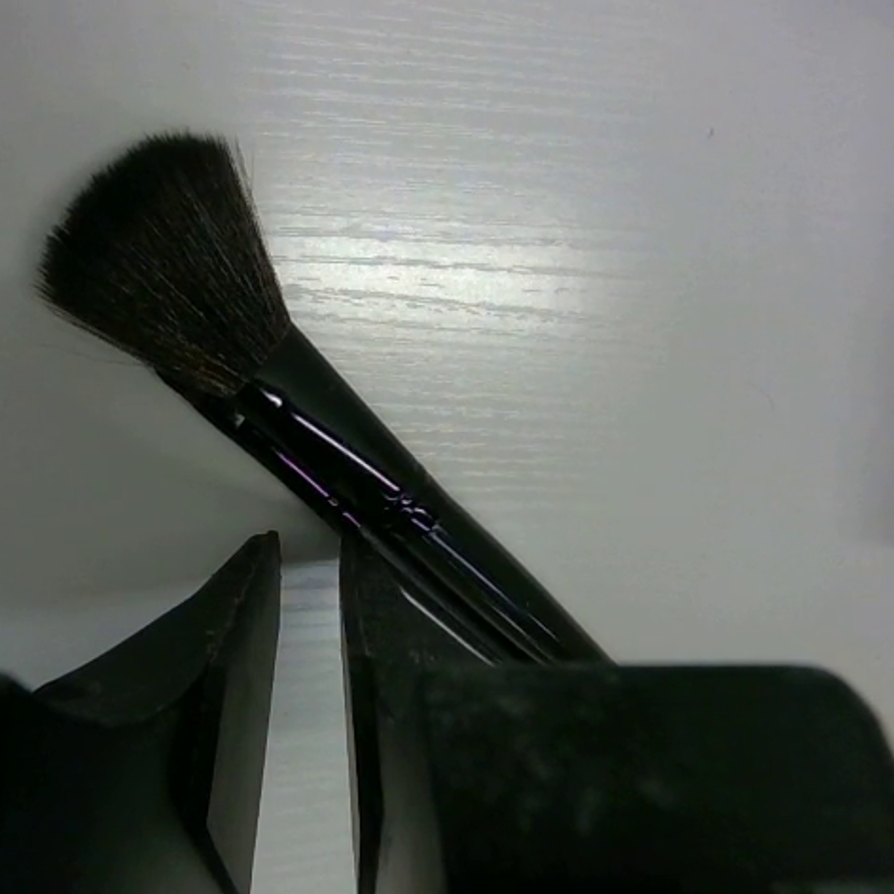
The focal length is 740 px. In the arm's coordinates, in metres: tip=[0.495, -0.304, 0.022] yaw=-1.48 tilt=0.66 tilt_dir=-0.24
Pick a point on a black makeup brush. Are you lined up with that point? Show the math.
Black makeup brush: pixel (156, 264)
Going straight down, the gripper lands at: (306, 543)
Gap right in the picture ≈ -0.026 m
Gap up in the picture ≈ 0.056 m
Picture right, in the arm's axes = (cos(yaw), sin(yaw)) = (cos(-1.48), sin(-1.48)) = (0.091, -0.996)
Picture up, in the arm's axes = (-sin(yaw), cos(yaw)) = (0.996, 0.091)
Move = gap right × picture right + gap up × picture up = -0.026 × (0.091, -0.996) + 0.056 × (0.996, 0.091) = (0.053, 0.031) m
Target = tip + move = (0.495, -0.304) + (0.053, 0.031) = (0.548, -0.273) m
Length of the move = √(0.053² + 0.031²) = 0.061 m
Lined up (within 0.02 m)? 0.061 ≥ 0.02, so no
